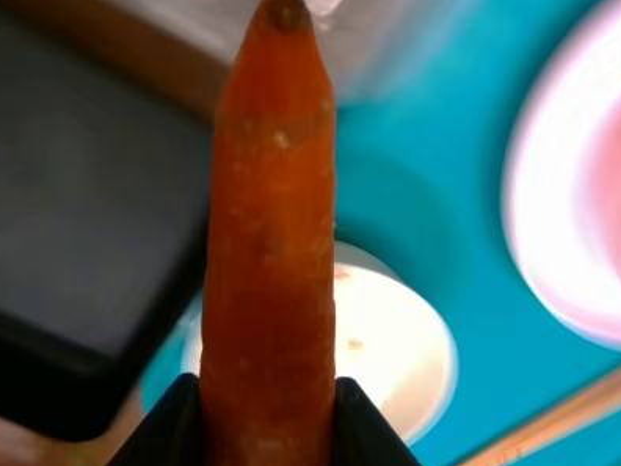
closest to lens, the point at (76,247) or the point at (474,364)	the point at (76,247)
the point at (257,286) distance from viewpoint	75 millimeters
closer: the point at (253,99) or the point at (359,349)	the point at (253,99)
